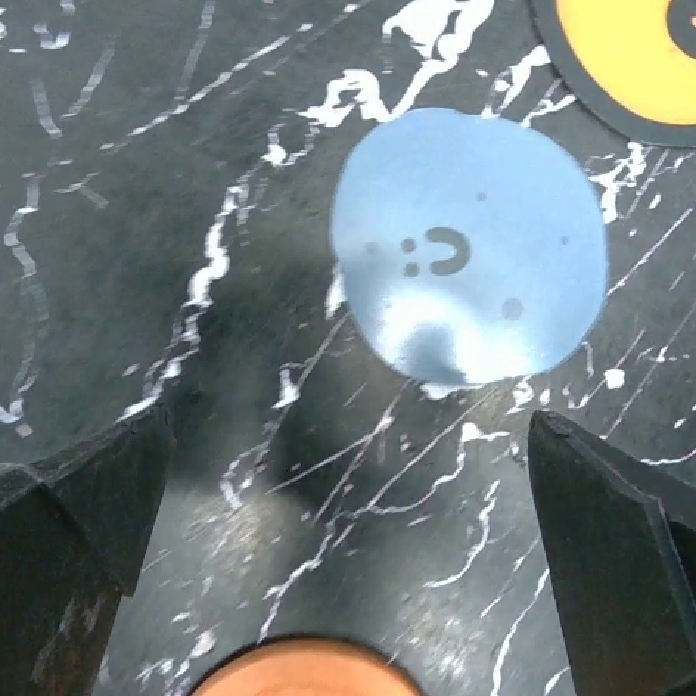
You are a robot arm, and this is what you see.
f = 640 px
Operator: which way does the grey-blue coaster at <466, 224> move in the image to get to the marked orange coaster at <297, 667>, up or down?
Robot: Down.
Operator: Do your fingertips sit right of the grey-blue coaster at <466, 224>?
Robot: Nope.
Operator: Are the fingertips left or right of the marked orange coaster at <297, 667> from this viewpoint?
Robot: Right.
